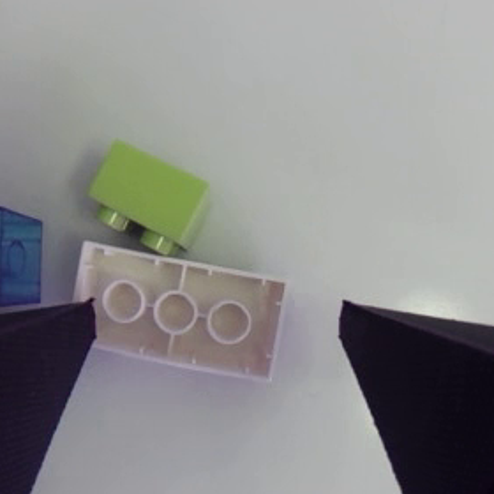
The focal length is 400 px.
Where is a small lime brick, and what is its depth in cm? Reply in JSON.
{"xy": [150, 196], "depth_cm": 11.0}
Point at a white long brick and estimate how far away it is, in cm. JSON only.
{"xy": [186, 309], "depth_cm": 11.7}
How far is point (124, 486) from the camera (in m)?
0.123
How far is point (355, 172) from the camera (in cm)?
14.4
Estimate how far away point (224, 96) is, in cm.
14.9
